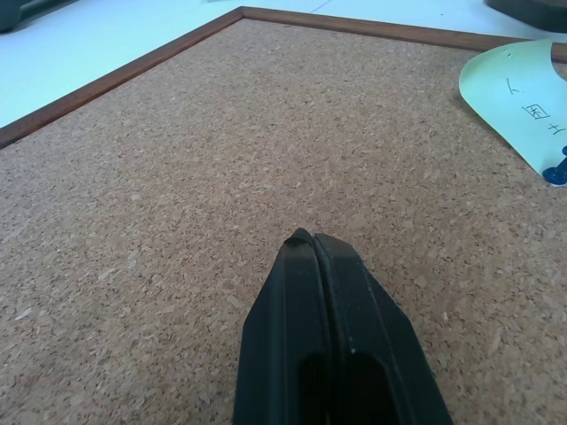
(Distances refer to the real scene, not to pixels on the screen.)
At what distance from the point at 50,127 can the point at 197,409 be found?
6.86 inches

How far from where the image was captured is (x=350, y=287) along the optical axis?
72mm

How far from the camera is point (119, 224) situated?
127mm

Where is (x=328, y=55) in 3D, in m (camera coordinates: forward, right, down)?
(0.206, 0.026, -0.095)

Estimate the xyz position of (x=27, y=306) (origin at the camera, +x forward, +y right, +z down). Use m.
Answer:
(0.107, -0.080, 0.029)

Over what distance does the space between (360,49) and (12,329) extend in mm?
211

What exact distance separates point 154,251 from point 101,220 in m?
0.030

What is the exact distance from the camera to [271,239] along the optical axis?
115mm

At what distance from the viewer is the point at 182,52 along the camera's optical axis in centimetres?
23.7

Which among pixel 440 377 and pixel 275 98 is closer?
pixel 440 377

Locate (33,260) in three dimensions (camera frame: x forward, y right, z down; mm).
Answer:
(120, -88, 16)

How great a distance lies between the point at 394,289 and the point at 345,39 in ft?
0.592

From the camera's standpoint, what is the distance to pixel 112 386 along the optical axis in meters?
0.088

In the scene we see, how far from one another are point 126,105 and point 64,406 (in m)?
0.156

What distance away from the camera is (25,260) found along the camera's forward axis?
0.395 ft

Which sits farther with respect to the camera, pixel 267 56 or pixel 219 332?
pixel 267 56

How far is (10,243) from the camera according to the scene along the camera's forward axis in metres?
0.127

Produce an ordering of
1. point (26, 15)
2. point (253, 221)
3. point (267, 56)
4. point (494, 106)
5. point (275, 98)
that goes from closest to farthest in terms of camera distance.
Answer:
point (253, 221)
point (494, 106)
point (275, 98)
point (267, 56)
point (26, 15)

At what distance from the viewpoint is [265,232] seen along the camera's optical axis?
0.117m

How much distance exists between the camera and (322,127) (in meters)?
0.156

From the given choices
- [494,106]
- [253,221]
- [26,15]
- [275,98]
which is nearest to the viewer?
[253,221]

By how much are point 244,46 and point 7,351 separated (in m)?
0.208
